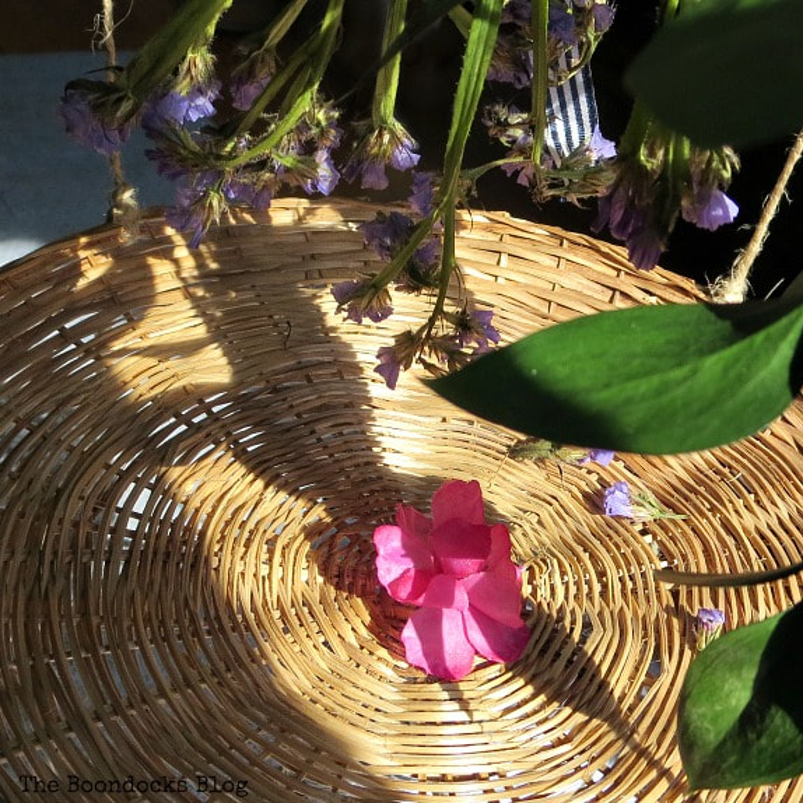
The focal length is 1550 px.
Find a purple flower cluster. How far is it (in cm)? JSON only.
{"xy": [665, 199], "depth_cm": 35.9}
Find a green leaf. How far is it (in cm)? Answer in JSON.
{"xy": [652, 375], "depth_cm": 31.4}
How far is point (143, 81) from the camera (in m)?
0.372
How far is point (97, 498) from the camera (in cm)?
53.8
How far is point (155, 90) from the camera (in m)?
0.383
